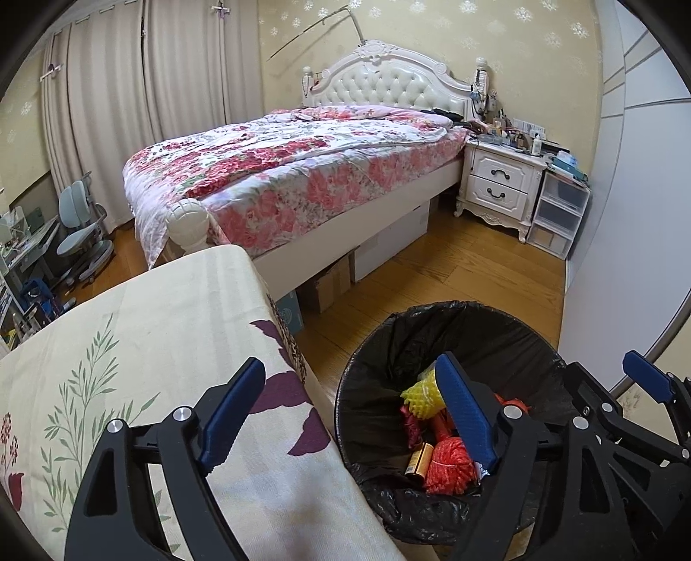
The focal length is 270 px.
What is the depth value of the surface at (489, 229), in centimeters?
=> Its depth is about 157.5 centimeters.
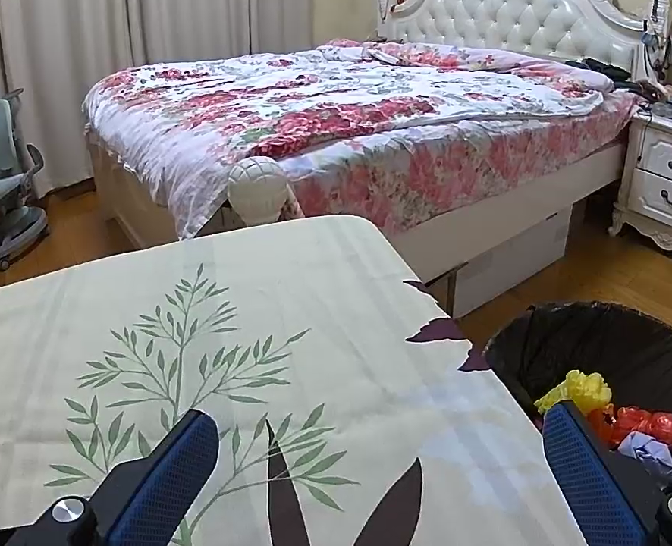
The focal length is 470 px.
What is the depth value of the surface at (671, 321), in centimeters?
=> Its depth is about 125.1 centimeters.
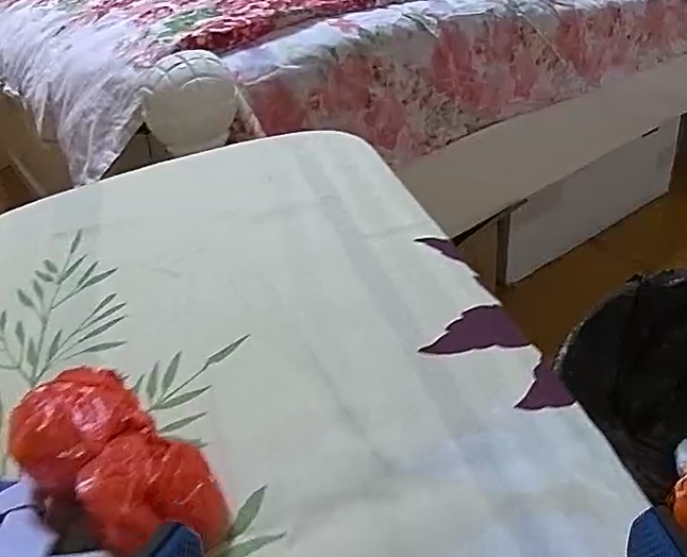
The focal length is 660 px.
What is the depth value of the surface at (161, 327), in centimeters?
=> Its depth is about 27.8 centimeters.
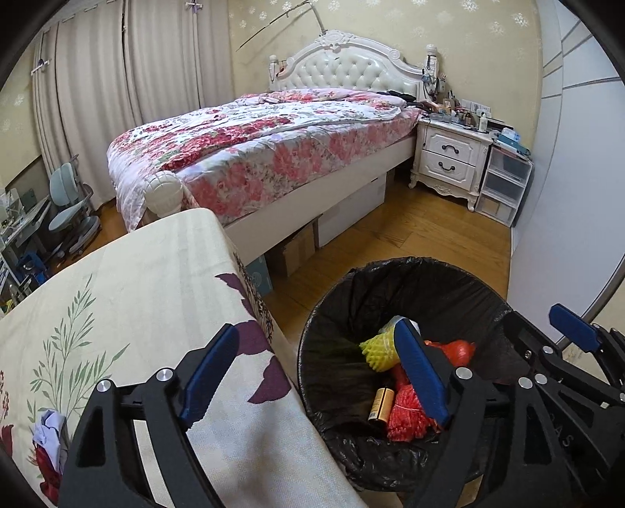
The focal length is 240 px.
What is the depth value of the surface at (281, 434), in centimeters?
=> Its depth is about 10.9 centimeters.
